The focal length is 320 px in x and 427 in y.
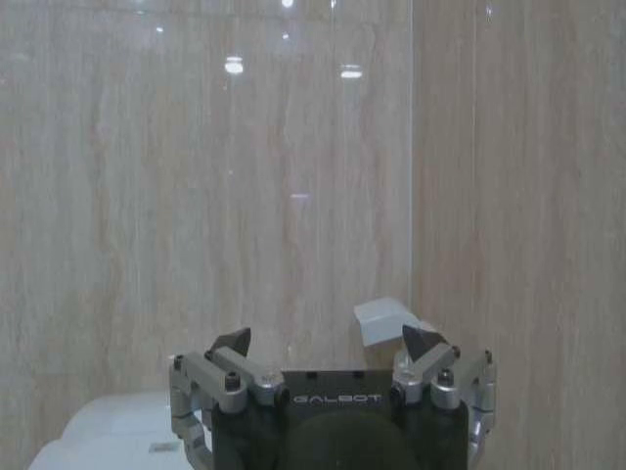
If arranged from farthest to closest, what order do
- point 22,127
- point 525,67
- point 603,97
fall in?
point 22,127 → point 525,67 → point 603,97

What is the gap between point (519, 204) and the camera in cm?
41.0

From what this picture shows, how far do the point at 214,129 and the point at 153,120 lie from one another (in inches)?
5.21

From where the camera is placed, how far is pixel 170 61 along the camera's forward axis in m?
0.691

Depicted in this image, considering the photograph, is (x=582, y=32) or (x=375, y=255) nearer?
(x=582, y=32)

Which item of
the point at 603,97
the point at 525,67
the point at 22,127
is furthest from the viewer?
the point at 22,127

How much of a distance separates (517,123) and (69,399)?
36.40 inches

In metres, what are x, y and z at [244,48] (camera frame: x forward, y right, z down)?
(0.705, -0.158, -0.315)

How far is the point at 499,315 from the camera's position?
0.447 m

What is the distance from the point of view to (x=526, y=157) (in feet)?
1.312

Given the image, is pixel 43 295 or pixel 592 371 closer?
pixel 592 371

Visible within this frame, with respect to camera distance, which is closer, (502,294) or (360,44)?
(502,294)

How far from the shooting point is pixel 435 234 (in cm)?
63.2

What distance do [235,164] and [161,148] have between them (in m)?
0.160

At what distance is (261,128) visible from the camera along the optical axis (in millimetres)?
707

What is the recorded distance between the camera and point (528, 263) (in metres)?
0.394

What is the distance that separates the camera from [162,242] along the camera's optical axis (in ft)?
2.281

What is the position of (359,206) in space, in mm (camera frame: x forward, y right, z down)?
(730, 101, -55)

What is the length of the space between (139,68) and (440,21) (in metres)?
0.633

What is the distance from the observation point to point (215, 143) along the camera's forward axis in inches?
27.55

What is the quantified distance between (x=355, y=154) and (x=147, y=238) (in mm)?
483

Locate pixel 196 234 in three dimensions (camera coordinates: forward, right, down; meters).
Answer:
(0.700, -0.263, -0.006)

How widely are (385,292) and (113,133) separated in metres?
0.657
